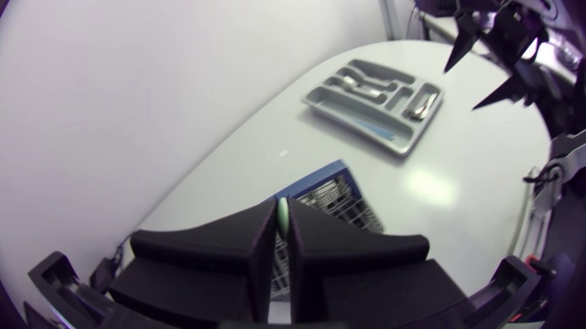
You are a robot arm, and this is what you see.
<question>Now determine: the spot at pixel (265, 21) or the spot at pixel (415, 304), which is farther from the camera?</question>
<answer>The spot at pixel (265, 21)</answer>
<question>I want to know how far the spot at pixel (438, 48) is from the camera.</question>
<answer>~61.8 cm</answer>
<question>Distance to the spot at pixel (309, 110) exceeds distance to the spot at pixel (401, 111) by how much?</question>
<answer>~21.4 cm</answer>
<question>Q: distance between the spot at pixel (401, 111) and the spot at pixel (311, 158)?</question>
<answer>~26.3 cm</answer>
